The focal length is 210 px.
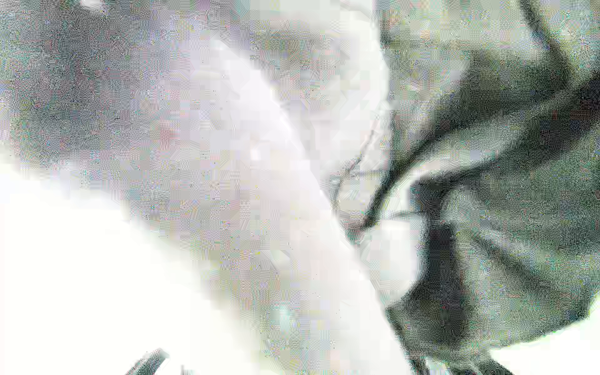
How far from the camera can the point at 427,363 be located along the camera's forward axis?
7.9cm

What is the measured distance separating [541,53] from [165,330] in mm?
125

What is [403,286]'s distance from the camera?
0.10 metres

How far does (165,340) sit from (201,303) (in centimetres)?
1.6

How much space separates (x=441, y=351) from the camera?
0.07 meters

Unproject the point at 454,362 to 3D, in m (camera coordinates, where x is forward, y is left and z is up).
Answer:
(0.063, -0.047, -0.050)

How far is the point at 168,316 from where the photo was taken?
5.9 centimetres

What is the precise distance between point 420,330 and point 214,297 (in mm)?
76

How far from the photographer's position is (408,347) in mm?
88

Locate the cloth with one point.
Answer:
(503, 194)

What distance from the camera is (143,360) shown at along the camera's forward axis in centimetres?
6.0

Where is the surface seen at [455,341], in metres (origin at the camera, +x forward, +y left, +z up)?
(0.065, -0.048, -0.045)

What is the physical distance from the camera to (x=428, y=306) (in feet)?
0.33

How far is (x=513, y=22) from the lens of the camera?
0.06m
